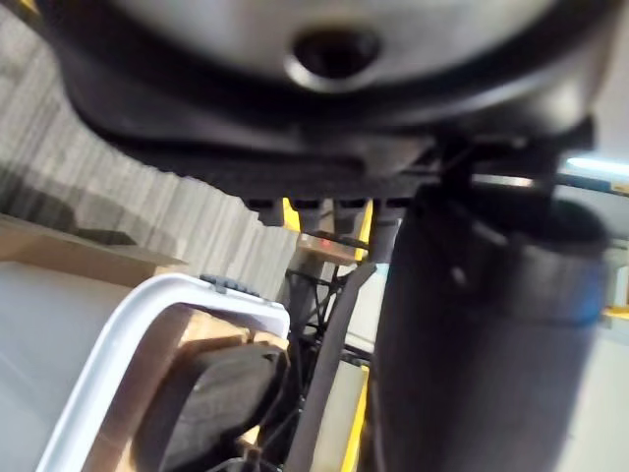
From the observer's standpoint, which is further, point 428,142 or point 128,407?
point 128,407

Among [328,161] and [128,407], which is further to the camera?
[128,407]

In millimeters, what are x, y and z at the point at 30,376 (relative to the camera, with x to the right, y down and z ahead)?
(-286, 120, 277)

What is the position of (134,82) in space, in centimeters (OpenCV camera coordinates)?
(-2.9, -2.5, 4.4)

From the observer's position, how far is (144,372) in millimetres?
315

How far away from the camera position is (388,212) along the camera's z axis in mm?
102

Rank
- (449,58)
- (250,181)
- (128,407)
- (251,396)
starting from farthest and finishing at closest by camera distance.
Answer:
1. (251,396)
2. (128,407)
3. (250,181)
4. (449,58)

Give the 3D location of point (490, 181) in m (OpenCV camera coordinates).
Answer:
(0.029, -0.012, 0.053)

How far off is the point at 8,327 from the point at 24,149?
1.579 feet

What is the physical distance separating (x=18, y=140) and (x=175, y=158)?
80.6 centimetres

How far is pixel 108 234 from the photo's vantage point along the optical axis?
80.3cm

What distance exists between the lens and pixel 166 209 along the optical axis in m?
0.972

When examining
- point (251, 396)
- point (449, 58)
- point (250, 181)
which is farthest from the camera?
point (251, 396)

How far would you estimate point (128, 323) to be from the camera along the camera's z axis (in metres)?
0.279

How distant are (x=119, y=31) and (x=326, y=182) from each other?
4.1 cm

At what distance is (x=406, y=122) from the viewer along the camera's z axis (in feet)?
0.154

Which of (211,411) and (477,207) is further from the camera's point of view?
(211,411)

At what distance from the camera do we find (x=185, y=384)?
33.4cm

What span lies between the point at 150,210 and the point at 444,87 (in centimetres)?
104.6

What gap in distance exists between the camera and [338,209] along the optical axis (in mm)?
104

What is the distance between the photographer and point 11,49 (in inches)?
20.31

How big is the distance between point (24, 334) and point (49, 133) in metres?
0.547

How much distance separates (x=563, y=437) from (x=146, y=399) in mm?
376
